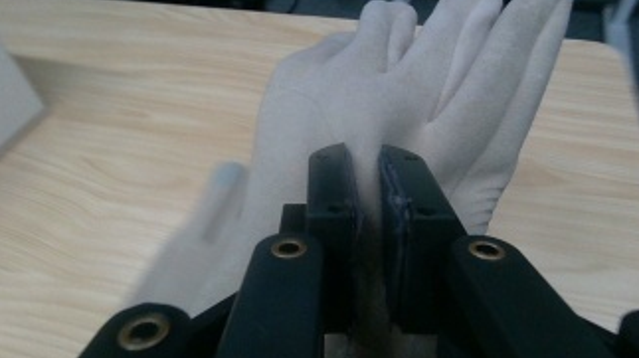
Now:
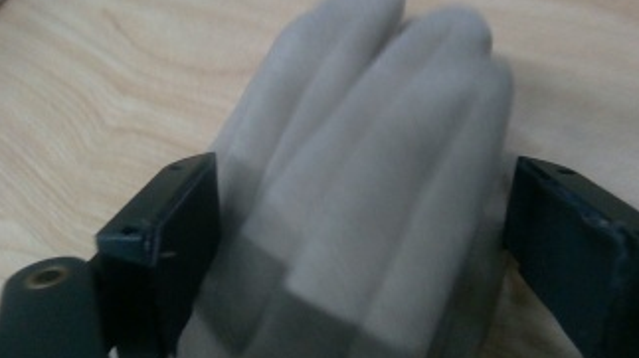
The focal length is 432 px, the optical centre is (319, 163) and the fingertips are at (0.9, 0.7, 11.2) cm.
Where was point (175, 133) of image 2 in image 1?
[142, 216]
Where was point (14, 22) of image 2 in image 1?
[14, 165]
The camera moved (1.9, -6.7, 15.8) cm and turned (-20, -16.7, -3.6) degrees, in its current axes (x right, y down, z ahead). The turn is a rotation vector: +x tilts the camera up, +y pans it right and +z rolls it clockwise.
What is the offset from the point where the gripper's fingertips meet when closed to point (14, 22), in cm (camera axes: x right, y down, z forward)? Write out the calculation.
Same point in image 1: (14, 165)
Lens distortion: small
Without the rotation = (14, 165) rotated by (20, 16.7, 3.6) degrees = (167, 4)
Shift in x = 167 - 14 = 153 px
Pixels from centre = 167 - 319 = -152 px
Depth = (focal length × move right - pixels from centre × move ahead) / shift = (432 × 1.9 - (-152) × 15.8) / 153 = (820.8 - (-2401.6)) / 153 = 3222.4 / 153 = 21.1 cm
Right of the camera ≈ -15.1 cm
Down from the camera ≈ -6.9 cm
From the fingertips = (right, down, depth) - fingertips = (-15.1, -6.9, 21.1) - (0.9, 0.7, 11.2) = (-16.0, -7.6, 9.9) cm
Between the fingers? no
